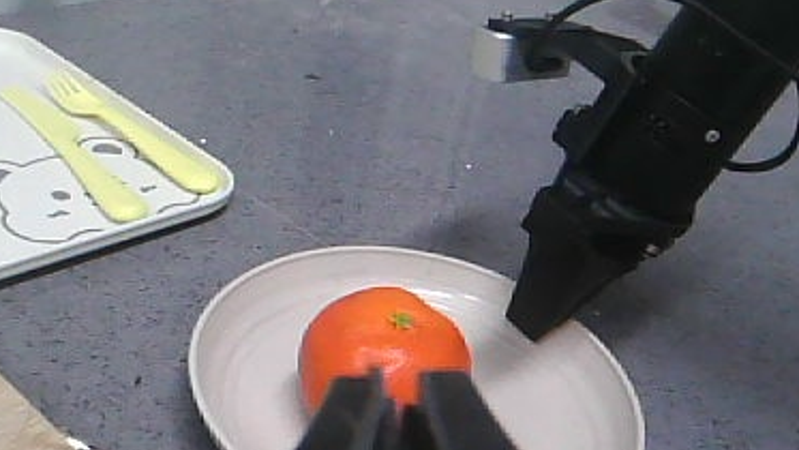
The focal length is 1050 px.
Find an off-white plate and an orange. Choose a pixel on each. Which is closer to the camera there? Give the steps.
Off-white plate: at (560, 395), depth: about 49.2 cm
Orange: at (375, 328), depth: about 42.8 cm
Compare the depths: 42.8 < 49.2
Answer: orange
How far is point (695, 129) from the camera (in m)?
0.45
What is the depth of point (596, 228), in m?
0.46
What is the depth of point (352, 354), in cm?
41.9
